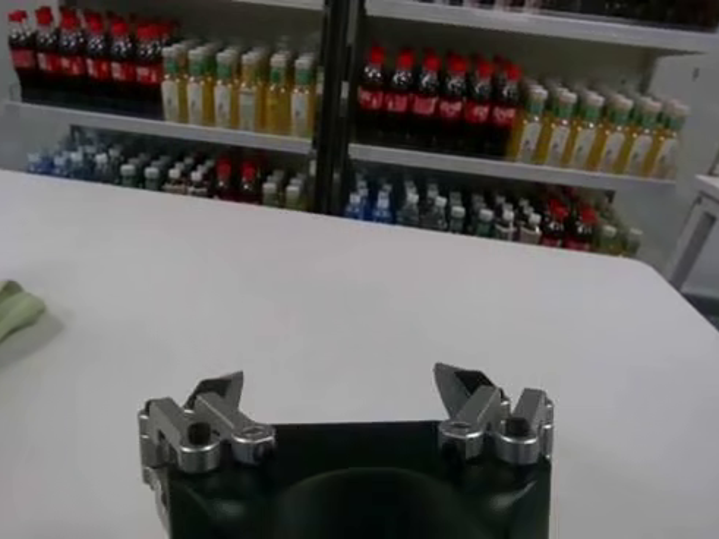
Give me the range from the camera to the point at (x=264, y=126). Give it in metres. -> 1.348 m
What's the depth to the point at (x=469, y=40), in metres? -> 1.464 m
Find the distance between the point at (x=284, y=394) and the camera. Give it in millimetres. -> 369 mm
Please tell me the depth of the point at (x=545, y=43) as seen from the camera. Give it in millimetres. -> 1492 mm
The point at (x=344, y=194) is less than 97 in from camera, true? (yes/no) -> Yes
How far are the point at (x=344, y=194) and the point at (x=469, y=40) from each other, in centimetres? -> 60.1 cm
